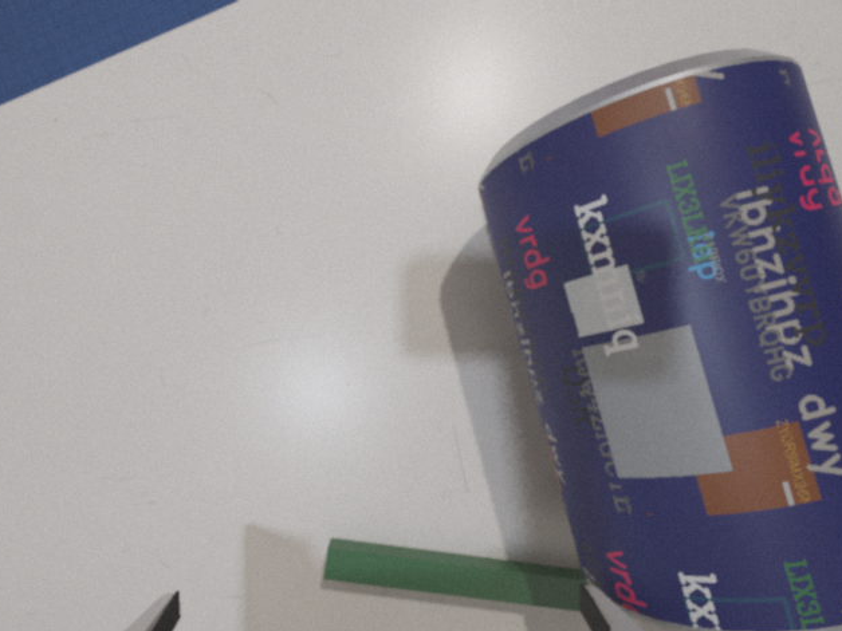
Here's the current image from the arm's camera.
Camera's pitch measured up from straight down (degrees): 5
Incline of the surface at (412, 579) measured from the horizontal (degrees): 0
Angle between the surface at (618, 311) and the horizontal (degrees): 41
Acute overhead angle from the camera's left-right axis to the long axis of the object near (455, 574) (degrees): 7
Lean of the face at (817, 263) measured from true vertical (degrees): 74
